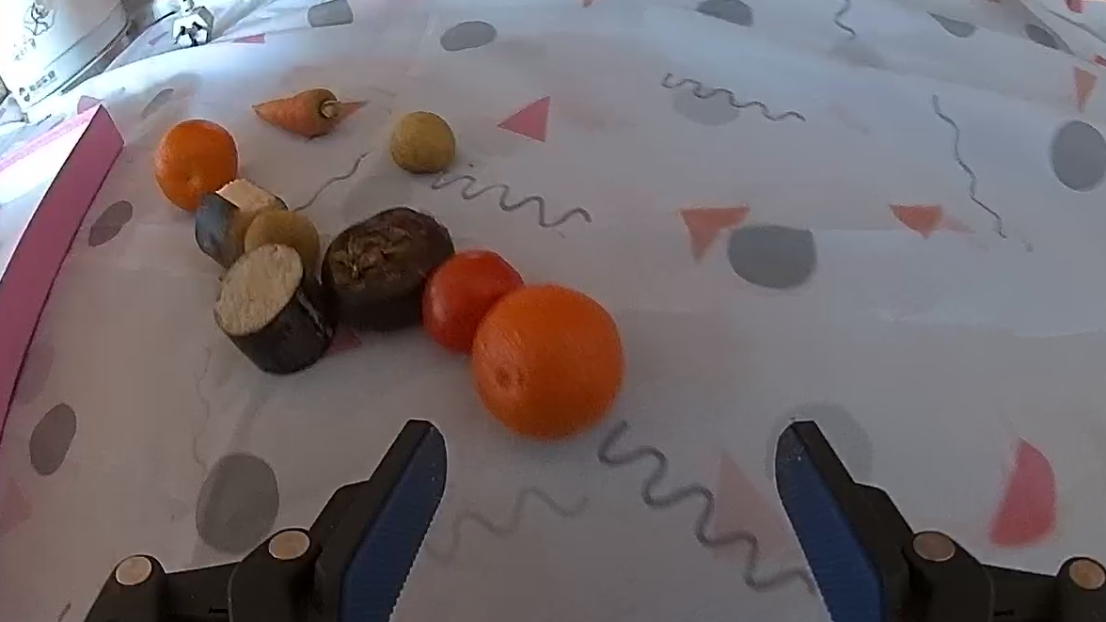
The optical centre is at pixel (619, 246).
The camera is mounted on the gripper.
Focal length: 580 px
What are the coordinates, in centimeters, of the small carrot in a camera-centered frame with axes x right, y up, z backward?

-13.9, 7.2, -23.3

